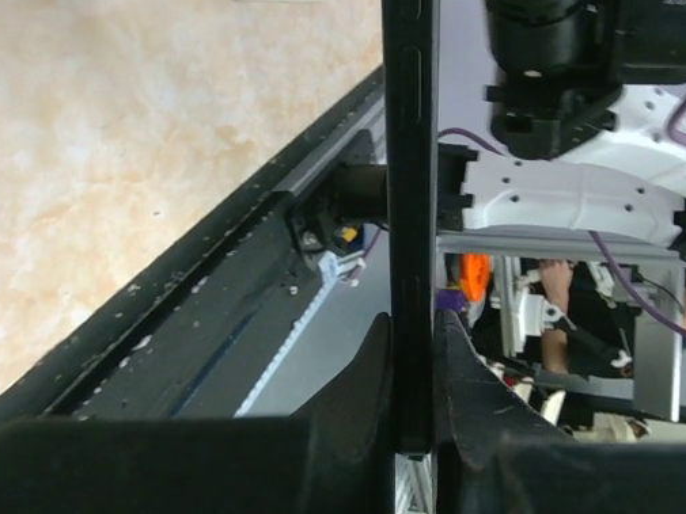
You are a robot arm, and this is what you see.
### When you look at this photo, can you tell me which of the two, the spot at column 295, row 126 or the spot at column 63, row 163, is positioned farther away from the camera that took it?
the spot at column 295, row 126

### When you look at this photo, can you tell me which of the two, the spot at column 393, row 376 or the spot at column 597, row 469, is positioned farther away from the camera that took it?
the spot at column 393, row 376

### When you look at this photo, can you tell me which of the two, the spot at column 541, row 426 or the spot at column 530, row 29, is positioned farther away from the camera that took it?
the spot at column 530, row 29

